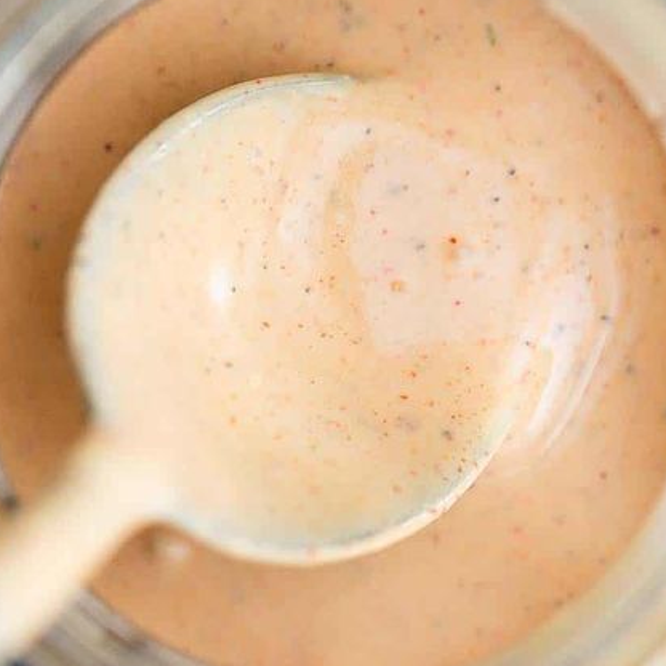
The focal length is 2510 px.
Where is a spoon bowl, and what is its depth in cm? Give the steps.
Pixel: (282, 325)
Edge pixels: (205, 100), (356, 554)
Apparent size = sqrt((356 - 205)^2 + (554 - 100)^2) = 478 px
Physical size: about 4.3 cm
Depth = focal length * physical size / apparent size = 2510 * 4.3 / 478 = 22.6 cm
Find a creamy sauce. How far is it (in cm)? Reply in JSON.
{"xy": [365, 298], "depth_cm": 22.9}
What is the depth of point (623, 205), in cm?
22.8
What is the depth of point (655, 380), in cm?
23.0
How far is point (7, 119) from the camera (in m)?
0.226
